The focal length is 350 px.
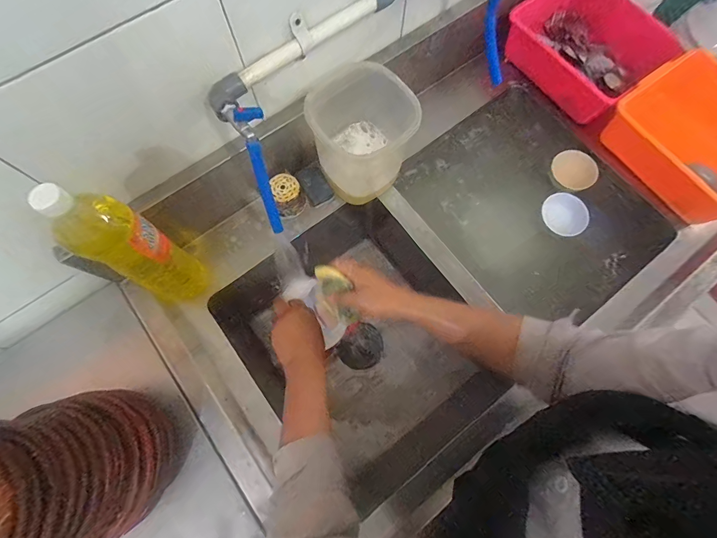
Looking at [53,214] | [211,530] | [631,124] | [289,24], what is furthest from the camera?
[631,124]

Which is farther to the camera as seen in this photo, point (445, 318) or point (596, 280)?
point (596, 280)

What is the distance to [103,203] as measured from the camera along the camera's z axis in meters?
0.40

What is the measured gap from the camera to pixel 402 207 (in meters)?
0.69

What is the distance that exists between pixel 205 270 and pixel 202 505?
1.263 feet

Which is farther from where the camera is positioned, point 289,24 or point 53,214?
point 289,24

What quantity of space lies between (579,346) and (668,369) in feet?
0.43

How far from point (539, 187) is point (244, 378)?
0.70m

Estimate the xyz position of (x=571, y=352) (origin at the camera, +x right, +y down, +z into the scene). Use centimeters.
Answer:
(25.2, 9.9, 41.4)

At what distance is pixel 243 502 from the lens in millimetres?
535

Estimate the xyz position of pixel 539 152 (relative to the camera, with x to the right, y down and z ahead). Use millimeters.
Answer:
(386, -250, 745)

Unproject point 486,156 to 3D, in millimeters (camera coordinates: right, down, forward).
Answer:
(274, -241, 743)

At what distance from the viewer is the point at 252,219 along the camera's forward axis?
2.210 feet

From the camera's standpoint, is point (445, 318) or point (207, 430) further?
point (207, 430)

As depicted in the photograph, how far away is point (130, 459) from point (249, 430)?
0.538 feet

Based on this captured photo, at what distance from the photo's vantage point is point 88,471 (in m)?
0.42

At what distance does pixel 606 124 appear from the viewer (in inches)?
27.18

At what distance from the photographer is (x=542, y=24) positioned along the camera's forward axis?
774 mm

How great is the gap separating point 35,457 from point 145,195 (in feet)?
1.20

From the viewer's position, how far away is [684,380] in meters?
0.27

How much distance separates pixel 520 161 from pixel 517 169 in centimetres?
1.8

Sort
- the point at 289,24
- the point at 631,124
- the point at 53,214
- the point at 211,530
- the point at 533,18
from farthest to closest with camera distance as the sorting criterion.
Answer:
the point at 533,18 → the point at 631,124 → the point at 211,530 → the point at 289,24 → the point at 53,214

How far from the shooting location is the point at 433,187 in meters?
0.75
